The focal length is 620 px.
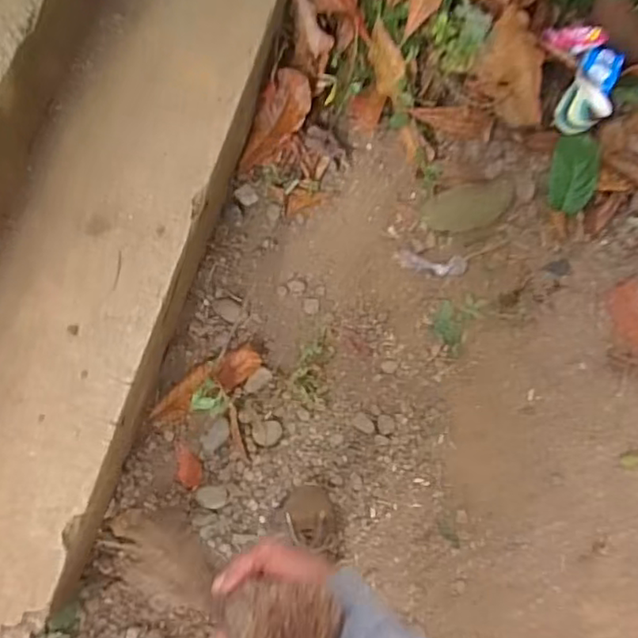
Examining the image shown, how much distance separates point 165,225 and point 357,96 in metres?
0.517

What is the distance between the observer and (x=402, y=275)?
4.237 feet

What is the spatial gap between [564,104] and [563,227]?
260 millimetres

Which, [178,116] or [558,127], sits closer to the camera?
[178,116]

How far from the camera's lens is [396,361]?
1240 millimetres

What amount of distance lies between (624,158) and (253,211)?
2.604 feet

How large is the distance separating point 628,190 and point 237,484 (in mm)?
1006

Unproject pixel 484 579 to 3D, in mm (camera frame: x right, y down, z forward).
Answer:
(316, 495, 1169)

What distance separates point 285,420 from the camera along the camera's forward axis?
1.189 meters

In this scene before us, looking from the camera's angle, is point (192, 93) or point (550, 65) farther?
point (550, 65)

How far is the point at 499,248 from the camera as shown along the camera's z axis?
1.312m

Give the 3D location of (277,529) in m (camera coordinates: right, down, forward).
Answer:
(-0.075, 0.383, 1.124)

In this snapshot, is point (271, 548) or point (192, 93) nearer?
point (271, 548)

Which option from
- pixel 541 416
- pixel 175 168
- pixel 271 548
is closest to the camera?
pixel 271 548

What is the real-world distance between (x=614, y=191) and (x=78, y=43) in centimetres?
108.9

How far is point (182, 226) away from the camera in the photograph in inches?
42.43

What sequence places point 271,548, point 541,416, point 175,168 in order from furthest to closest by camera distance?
point 541,416 → point 175,168 → point 271,548

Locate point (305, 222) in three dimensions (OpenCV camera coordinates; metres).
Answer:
(-0.027, -0.200, 1.288)

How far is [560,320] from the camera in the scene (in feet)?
4.254

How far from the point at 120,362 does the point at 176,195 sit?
1.003 ft

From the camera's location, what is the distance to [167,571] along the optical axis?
0.778 metres

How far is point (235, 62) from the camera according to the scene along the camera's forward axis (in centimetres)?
114.3

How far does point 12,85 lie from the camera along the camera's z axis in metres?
0.962
